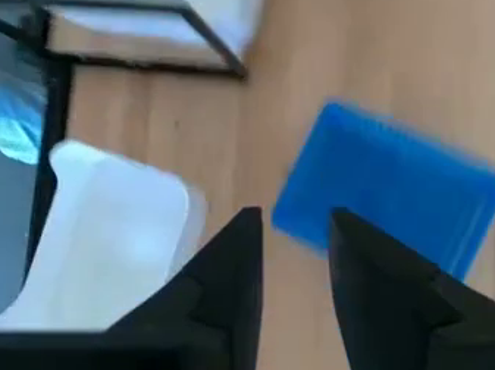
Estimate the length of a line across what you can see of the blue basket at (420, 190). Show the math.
Physical size ≈ 15.5 cm
Opposite edges: (297, 161), (482, 240)
Apparent size = √((482 − 297)² + (240 − 161)²) = 201 px
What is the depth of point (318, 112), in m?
0.447
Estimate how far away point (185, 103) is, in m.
0.480
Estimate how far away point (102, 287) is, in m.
0.480
